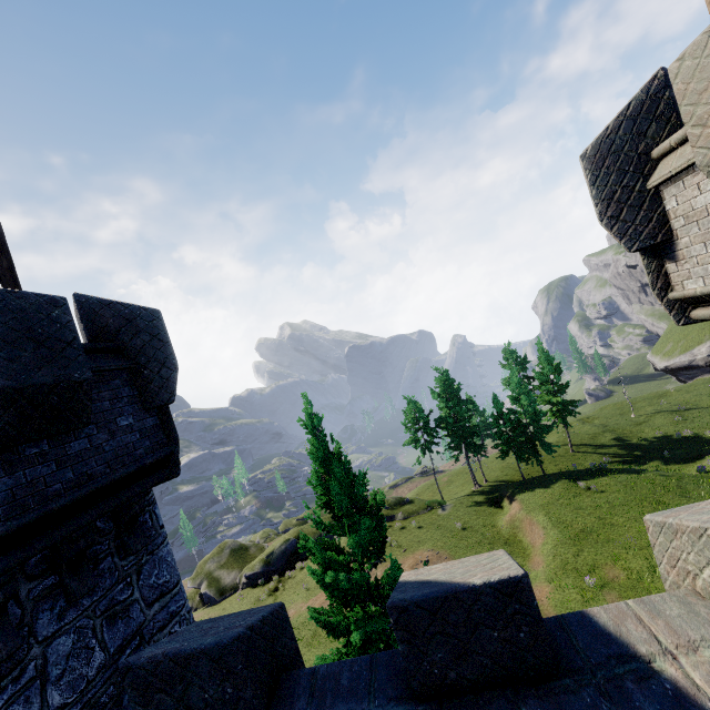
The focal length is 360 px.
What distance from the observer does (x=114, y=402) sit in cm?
578

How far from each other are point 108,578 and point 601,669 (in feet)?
20.6

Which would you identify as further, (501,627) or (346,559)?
(346,559)

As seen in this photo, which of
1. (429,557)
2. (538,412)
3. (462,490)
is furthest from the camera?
(462,490)

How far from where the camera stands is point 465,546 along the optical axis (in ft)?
94.3

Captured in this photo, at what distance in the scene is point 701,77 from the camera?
3.65 m

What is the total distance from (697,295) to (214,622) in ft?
26.1

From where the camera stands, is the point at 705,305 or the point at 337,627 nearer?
the point at 705,305

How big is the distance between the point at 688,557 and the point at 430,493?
44.1m

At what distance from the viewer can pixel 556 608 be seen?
19.3 meters

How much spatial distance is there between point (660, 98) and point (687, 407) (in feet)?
171

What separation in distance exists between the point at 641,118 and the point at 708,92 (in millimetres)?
1793

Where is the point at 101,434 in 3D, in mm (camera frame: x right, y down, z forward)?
(-3830, 1198, 5363)

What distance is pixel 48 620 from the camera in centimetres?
440

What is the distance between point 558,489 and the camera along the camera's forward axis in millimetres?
29062

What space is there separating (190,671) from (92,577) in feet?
7.49

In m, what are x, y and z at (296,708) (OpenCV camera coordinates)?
(-0.61, 3.72, 3.74)

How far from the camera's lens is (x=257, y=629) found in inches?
160

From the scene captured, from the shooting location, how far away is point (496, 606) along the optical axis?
3.27 metres

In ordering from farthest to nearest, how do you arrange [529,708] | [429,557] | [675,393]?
[675,393] → [429,557] → [529,708]

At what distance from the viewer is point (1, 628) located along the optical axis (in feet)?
12.7

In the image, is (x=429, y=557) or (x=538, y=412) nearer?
(x=429, y=557)

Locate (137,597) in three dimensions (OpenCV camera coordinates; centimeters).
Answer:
(-346, 385, 563)
